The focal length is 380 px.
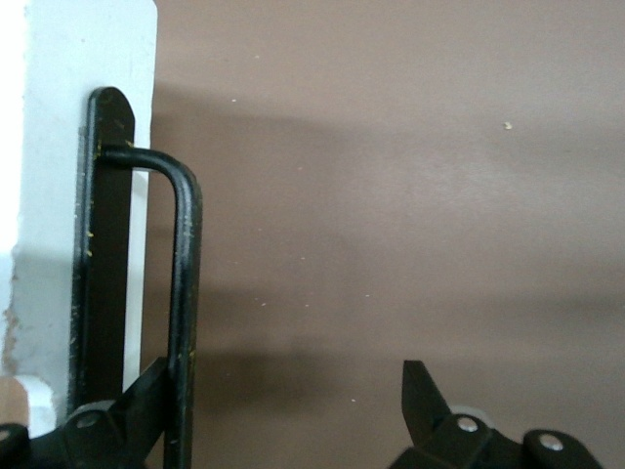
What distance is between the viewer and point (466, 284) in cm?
28.6

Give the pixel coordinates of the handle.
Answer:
[183,293]

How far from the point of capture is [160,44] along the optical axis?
28.5 centimetres

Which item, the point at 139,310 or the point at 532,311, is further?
the point at 532,311

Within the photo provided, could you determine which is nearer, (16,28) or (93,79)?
(16,28)

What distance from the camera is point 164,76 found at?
0.935 feet

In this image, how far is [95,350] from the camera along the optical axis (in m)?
0.135

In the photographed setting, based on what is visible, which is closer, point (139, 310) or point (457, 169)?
point (139, 310)

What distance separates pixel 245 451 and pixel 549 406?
9.23 inches

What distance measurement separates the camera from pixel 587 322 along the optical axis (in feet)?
0.939

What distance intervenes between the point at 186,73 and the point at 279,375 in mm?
240

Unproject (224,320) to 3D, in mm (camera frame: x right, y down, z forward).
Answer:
(-69, 62, 286)

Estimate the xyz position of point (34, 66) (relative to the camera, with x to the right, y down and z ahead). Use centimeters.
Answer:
(-8.6, -5.2, 11.5)

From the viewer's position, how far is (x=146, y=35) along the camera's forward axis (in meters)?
0.169

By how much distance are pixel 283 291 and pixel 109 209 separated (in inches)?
6.41

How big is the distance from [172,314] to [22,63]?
8.9 centimetres

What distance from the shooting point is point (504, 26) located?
11.22 inches

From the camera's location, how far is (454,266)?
0.939ft
